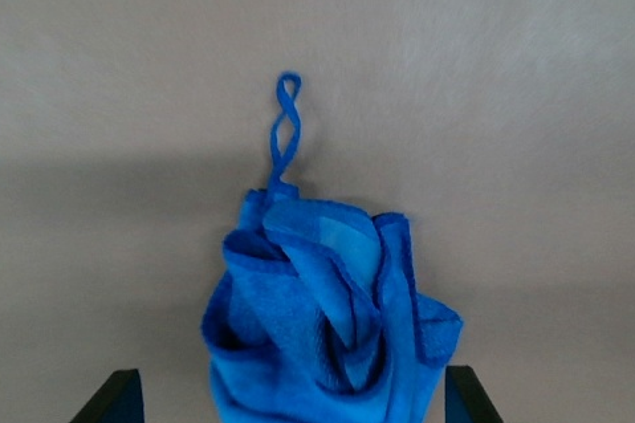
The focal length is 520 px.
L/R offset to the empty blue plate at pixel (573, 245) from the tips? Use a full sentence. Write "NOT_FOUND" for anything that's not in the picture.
NOT_FOUND
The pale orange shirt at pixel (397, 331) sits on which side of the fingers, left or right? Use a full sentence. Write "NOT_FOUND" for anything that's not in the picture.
NOT_FOUND
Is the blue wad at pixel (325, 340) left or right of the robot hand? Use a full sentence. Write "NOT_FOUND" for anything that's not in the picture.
With the gripper as reference, the blue wad at pixel (325, 340) sits to the right.
